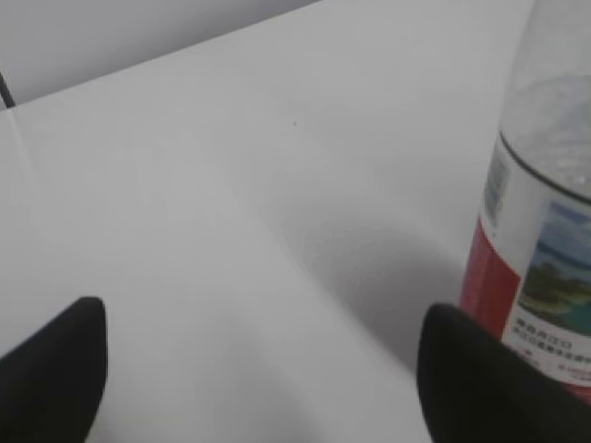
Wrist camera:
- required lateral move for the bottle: right
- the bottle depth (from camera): 14.8 cm
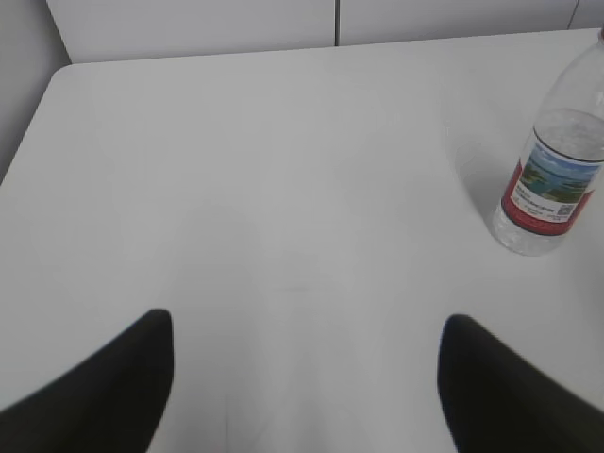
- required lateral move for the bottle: right
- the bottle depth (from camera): 36.2 cm
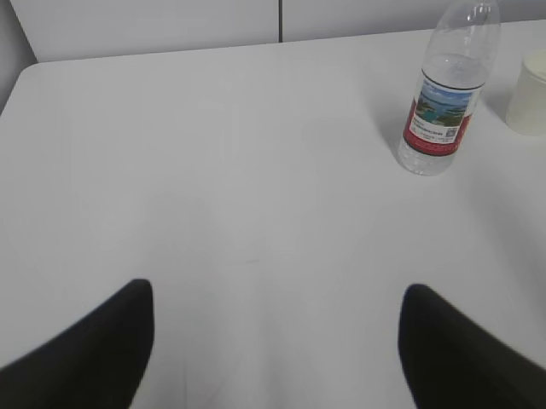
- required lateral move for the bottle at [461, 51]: right
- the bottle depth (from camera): 38.0 cm
